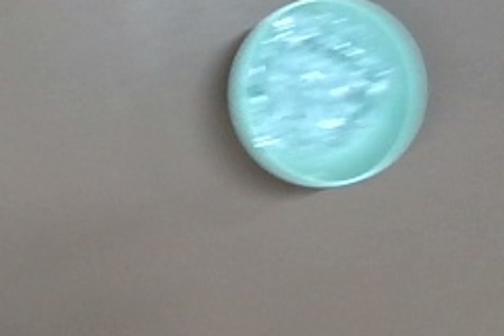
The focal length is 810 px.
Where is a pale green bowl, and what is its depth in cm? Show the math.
Position in the image: (324, 92)
Edges: (231, 116), (424, 67)
Apparent span = sqrt((424 - 231)**2 + (116 - 67)**2) = 199 px
True span ~ 14.5 cm
Distance from the camera = focal length * true span / apparent span = 810 * 14.5 / 199 = 59.0 cm
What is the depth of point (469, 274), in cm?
62.6
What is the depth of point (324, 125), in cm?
59.1
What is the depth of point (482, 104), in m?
0.628
